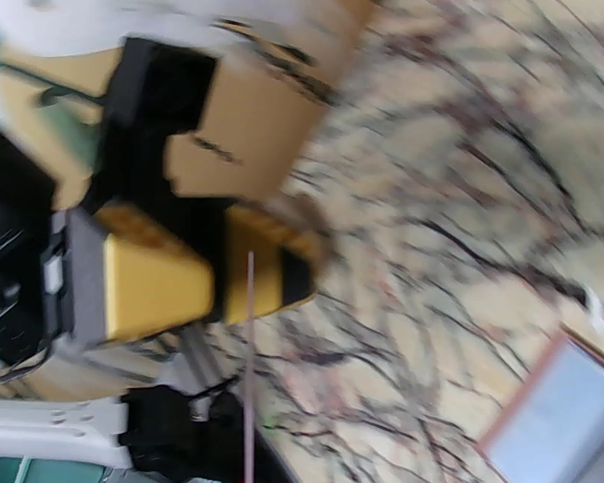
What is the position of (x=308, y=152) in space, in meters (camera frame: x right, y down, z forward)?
(0.010, -0.125, 0.707)

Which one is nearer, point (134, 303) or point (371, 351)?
point (134, 303)

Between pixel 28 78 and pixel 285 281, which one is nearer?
pixel 285 281

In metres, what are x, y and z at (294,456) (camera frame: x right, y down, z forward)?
(-0.004, 0.214, 0.472)

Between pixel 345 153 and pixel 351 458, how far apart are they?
14.45 inches

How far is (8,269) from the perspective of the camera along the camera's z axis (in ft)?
0.914

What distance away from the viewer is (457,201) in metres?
0.447

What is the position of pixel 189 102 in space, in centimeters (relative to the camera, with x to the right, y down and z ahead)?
(-5.3, -6.7, 23.2)

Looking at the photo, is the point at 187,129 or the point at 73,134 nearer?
the point at 187,129

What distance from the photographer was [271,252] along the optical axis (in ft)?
0.721

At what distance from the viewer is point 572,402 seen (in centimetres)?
27.6

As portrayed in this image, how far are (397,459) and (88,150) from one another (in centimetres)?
55.5

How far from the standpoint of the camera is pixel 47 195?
0.263 meters

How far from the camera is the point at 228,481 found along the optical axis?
0.489 meters

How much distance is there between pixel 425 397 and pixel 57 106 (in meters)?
0.579

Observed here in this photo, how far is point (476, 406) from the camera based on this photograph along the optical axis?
0.344 metres

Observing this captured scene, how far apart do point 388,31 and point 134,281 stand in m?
0.617

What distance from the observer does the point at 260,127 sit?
74.9 cm

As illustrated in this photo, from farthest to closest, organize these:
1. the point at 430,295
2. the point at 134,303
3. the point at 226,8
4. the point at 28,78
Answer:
the point at 226,8 > the point at 28,78 > the point at 430,295 > the point at 134,303

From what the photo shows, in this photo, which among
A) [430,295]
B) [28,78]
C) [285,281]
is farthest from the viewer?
[28,78]

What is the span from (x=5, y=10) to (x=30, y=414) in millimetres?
520

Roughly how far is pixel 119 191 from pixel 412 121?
15.34 inches

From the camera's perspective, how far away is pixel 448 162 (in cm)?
47.5
